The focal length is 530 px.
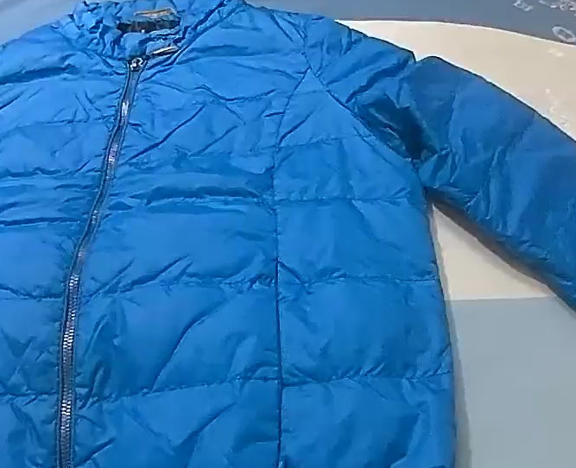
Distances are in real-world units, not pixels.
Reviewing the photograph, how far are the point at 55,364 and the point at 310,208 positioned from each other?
185 millimetres

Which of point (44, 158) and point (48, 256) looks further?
point (44, 158)

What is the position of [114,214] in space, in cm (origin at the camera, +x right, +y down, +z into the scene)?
(-11.6, -1.6, 34.3)

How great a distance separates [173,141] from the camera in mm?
395

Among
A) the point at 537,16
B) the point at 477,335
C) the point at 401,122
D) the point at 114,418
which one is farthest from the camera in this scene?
the point at 537,16

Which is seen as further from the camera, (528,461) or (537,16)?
(537,16)

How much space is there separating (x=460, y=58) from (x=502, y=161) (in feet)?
0.563

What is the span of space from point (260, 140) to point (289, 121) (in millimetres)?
30

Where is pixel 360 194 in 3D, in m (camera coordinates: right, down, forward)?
(0.048, -0.027, 0.354)

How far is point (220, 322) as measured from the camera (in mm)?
288

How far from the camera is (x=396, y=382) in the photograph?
271 mm

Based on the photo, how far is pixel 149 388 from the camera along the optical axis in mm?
270

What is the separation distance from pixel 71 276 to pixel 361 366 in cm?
18.4

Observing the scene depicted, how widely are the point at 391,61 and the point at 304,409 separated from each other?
31.6cm

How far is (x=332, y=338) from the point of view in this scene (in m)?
0.285

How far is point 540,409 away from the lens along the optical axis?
0.927 ft

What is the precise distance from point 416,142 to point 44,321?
11.06 inches

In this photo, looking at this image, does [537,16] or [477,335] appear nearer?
[477,335]

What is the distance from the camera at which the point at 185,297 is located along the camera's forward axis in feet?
0.977

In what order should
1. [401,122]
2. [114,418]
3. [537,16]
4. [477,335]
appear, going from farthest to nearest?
[537,16], [401,122], [477,335], [114,418]

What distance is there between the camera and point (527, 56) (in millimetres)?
504

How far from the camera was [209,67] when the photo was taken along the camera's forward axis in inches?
17.84

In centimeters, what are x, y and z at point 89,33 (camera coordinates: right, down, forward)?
(-19.6, -21.0, 48.0)
